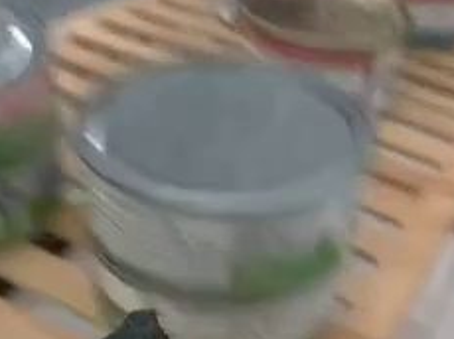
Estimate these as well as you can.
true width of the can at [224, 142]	7.1 cm.
